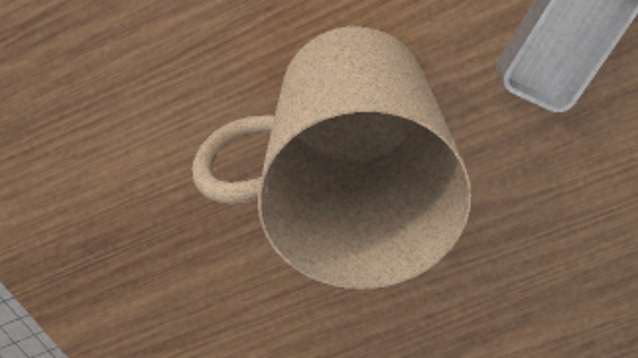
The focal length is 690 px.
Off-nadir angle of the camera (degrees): 31°
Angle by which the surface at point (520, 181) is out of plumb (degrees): 90°
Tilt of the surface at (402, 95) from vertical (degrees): 2°
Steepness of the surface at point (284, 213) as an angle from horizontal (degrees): 88°
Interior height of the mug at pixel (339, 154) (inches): 4.4 inches
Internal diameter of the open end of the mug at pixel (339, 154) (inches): 3.6 inches
